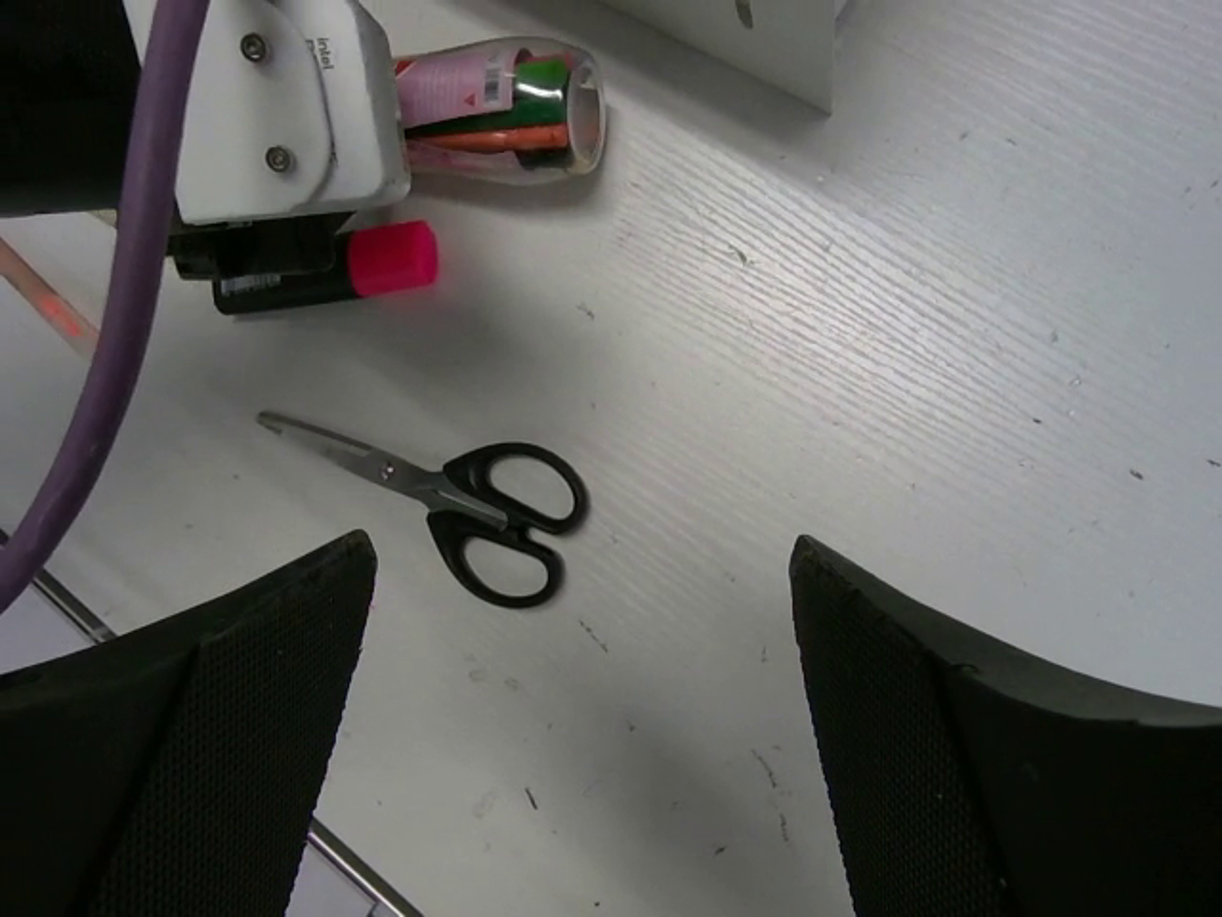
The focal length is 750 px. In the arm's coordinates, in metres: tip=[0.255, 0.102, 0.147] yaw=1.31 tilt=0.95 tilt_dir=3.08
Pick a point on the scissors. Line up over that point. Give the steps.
Scissors: at (468, 511)
Where the gripper would land: (690, 525)
Offset right in the image ≈ -0.089 m
Offset up in the image ≈ 0.004 m
Image right, in the arm's axes = (cos(yaw), sin(yaw)) = (cos(1.31), sin(1.31)) = (0.258, 0.966)
Image up, in the arm's axes = (-sin(yaw), cos(yaw)) = (-0.966, 0.258)
Move = offset right × image right + offset up × image up = -0.089 × (0.258, 0.966) + 0.004 × (-0.966, 0.258) = (-0.027, -0.085) m
New position = tip + move = (0.255, 0.102) + (-0.027, -0.085) = (0.228, 0.017) m
Length of the move = √((-0.027)² + (-0.085)²) = 0.089 m
Lined up to begin with (within 0.02 m)? 0.089 ≥ 0.02, so no
